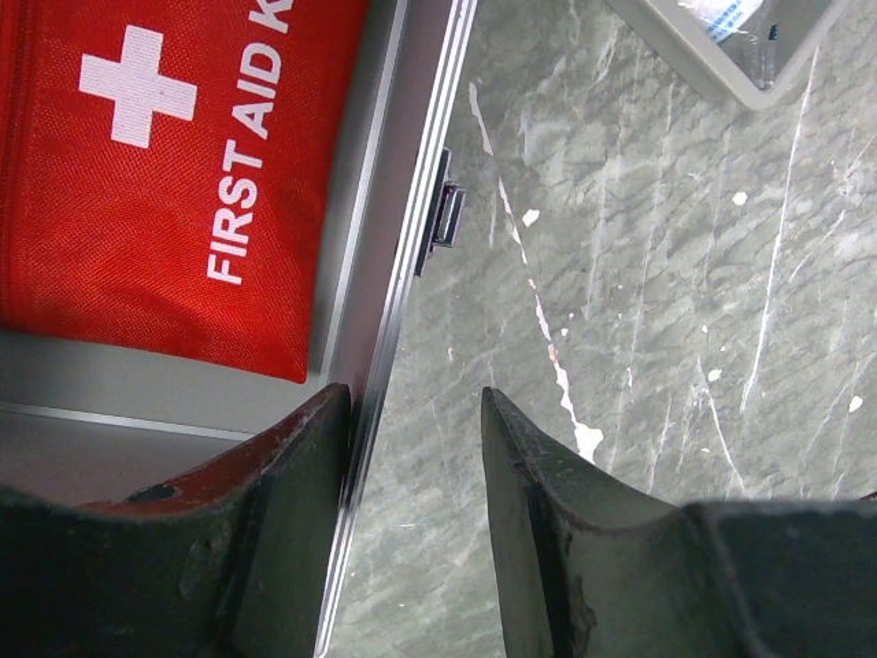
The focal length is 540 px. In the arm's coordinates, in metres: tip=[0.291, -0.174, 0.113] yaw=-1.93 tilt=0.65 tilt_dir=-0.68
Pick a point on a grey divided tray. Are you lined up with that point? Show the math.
Grey divided tray: pixel (665, 23)
Spot straight below the gripper: (391, 317)
Gap right in the image: about 0.126 m
Gap up in the image: about 0.128 m
Image right, in the arm's axes = (cos(yaw), sin(yaw)) = (cos(-1.93), sin(-1.93)) = (-0.352, -0.936)
Image up, in the arm's axes = (-sin(yaw), cos(yaw)) = (0.936, -0.352)
Move = gap right * image right + gap up * image up = 0.126 * (-0.352, -0.936) + 0.128 * (0.936, -0.352) = (0.075, -0.163) m
New position = tip + move = (0.291, -0.174) + (0.075, -0.163) = (0.366, -0.337) m
Length of the move = sqrt(0.075^2 + (-0.163)^2) = 0.179 m
Lined up (within 0.02 m)? 0.179 >= 0.02, so no
